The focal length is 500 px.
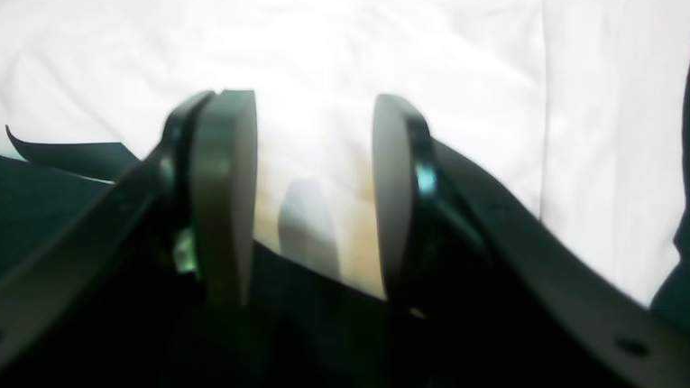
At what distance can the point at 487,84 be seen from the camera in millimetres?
169

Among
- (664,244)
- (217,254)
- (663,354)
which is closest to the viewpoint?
(663,354)

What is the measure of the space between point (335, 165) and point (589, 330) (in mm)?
123

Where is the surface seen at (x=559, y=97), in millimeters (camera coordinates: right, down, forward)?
(70, -32, 166)

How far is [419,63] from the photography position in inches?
6.77

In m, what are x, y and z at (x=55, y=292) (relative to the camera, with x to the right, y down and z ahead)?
(-0.037, 0.013, 0.062)

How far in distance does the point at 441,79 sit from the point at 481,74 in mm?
13

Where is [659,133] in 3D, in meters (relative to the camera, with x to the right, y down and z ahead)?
(0.100, -0.019, 0.164)

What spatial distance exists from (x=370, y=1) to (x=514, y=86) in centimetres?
5.8

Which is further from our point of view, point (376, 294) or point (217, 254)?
point (376, 294)

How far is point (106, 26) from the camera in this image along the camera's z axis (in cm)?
18.6

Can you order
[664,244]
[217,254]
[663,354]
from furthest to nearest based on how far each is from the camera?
[664,244]
[217,254]
[663,354]

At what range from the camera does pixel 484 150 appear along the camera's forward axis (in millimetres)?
168

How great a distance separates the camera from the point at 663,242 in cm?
16.4

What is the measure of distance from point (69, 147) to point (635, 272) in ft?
0.670

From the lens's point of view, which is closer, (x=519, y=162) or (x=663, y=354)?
(x=663, y=354)

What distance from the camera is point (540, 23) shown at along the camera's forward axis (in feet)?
0.549

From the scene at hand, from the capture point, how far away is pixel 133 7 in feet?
0.607

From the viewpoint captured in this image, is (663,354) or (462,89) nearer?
(663,354)

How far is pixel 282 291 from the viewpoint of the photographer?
0.597 feet

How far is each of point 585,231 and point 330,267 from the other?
0.084m

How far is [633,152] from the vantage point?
0.540 ft

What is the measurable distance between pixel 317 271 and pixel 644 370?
0.130m
